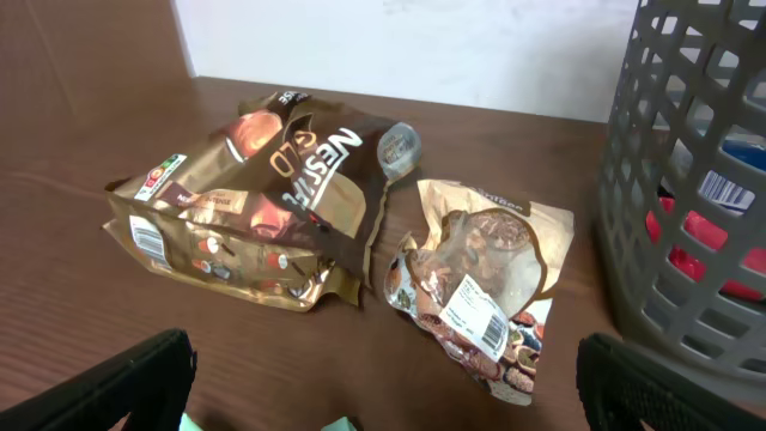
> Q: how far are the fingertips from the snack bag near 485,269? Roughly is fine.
Around 0.22 m to the snack bag near 485,269.
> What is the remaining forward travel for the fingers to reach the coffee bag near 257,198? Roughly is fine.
Roughly 0.18 m.
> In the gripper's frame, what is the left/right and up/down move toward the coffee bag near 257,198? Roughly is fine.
Move 0.09 m left and 0.04 m down.
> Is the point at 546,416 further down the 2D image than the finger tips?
Yes.
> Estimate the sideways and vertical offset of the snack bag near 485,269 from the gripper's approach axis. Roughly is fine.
It's 0.08 m right and 0.10 m down.
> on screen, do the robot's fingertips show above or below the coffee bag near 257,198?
In the photo, the robot's fingertips are below the coffee bag near 257,198.
